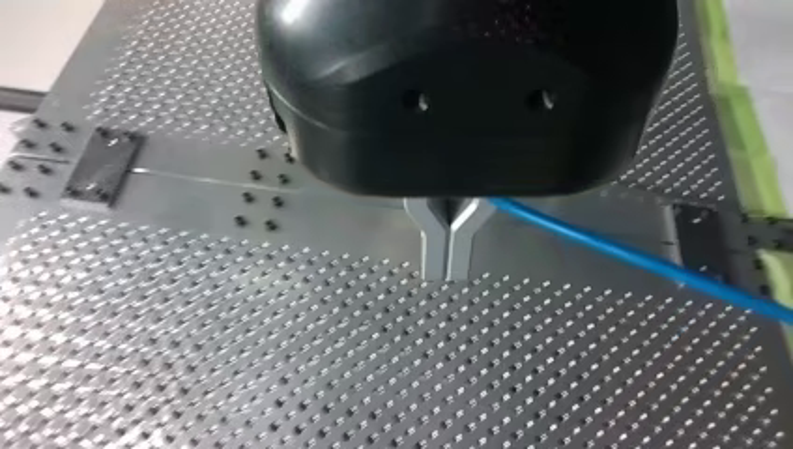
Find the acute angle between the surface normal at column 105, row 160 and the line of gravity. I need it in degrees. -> Approximately 1°
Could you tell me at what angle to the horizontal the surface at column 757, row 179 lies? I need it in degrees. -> Approximately 1°
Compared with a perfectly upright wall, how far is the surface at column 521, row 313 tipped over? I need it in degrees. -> Approximately 90°
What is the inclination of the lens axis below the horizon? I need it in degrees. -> Approximately 56°
